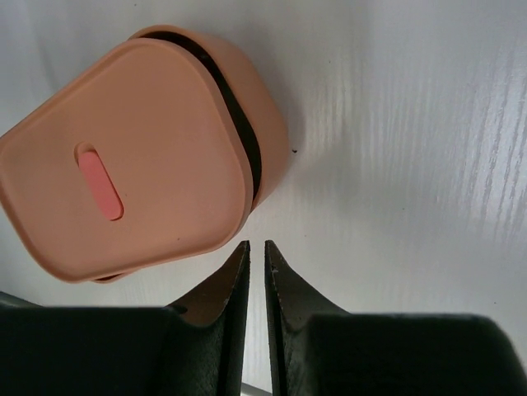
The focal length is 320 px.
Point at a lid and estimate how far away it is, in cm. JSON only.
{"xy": [125, 175], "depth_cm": 17.2}
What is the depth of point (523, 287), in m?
0.161
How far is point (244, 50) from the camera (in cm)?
17.6
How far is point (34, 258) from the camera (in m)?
0.223
